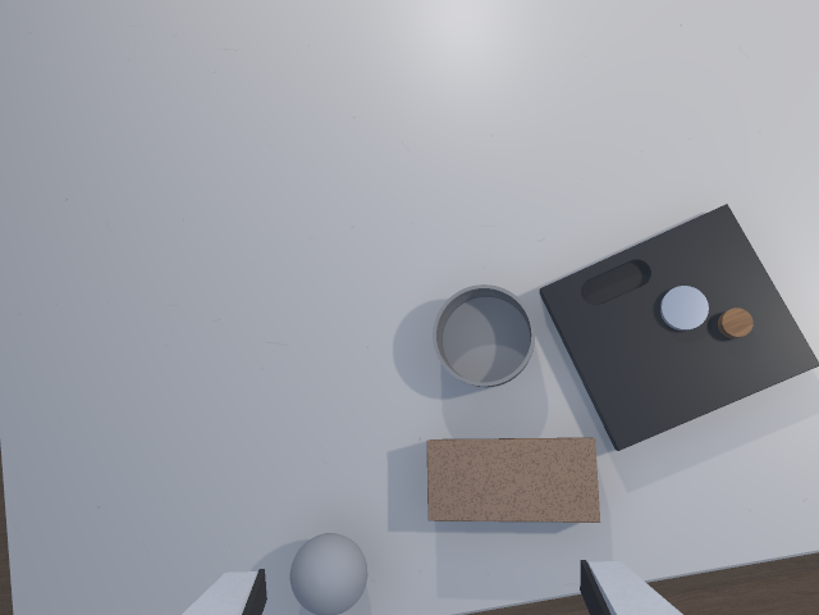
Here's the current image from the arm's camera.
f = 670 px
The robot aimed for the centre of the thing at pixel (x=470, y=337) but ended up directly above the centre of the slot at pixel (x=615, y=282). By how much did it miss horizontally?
11 cm.
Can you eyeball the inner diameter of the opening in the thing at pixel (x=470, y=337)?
7 cm.
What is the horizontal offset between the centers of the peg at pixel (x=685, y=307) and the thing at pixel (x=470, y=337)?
15 cm.
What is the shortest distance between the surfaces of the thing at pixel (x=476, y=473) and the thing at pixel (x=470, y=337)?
4 cm.
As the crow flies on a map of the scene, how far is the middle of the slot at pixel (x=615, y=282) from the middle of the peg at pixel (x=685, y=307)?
5 cm.
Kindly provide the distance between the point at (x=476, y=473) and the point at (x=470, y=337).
11 cm.
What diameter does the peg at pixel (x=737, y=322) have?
2 cm.
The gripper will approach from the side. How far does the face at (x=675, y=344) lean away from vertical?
90°.
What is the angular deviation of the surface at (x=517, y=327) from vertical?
90°.
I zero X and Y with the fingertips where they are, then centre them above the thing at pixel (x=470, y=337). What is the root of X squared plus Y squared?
10 cm.
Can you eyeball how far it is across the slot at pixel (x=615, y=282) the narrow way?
2 cm.
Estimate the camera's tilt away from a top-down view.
14°.
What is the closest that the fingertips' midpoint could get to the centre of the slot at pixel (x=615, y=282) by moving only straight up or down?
16 cm.
